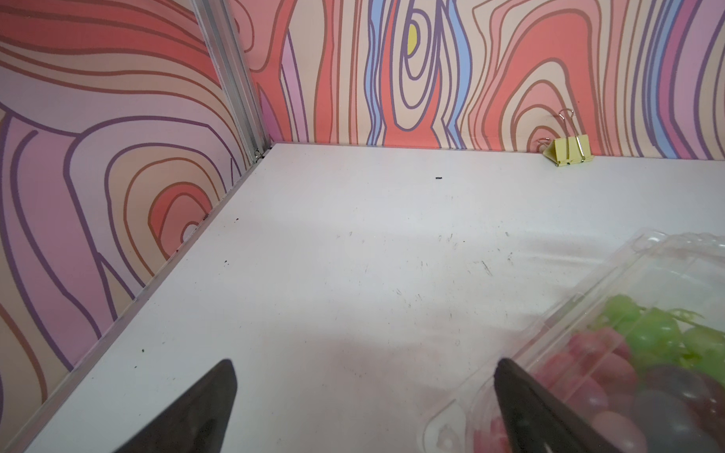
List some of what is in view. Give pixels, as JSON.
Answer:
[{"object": "pink-and-green box", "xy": [640, 353]}]

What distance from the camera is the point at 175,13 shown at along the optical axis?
0.32 m

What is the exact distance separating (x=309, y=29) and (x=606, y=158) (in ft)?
1.46

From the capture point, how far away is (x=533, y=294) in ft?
0.73

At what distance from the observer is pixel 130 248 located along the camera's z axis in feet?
0.94

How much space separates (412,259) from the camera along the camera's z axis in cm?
26.0

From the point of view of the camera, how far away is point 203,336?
219 mm

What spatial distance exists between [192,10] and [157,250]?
0.29 m

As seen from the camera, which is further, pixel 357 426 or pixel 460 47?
pixel 460 47

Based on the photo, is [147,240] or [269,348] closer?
[269,348]

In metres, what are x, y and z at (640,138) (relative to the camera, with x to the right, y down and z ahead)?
(0.400, -0.119, 0.376)

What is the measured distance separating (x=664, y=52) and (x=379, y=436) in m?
0.50

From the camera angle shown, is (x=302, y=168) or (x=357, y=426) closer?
(x=357, y=426)

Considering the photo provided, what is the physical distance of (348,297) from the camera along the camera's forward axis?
0.773 ft

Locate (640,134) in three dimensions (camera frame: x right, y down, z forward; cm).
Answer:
(39.8, -12.2, 37.3)

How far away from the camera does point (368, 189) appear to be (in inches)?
13.64

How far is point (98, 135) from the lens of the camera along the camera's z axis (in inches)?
10.00

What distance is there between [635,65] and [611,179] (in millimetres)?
140
